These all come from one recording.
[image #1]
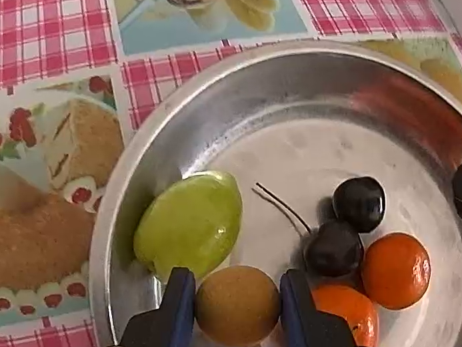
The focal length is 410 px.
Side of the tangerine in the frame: right.
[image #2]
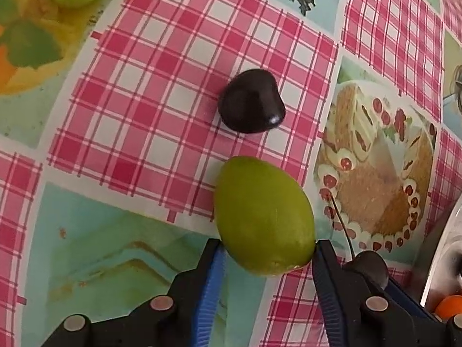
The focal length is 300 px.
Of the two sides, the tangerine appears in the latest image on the right.
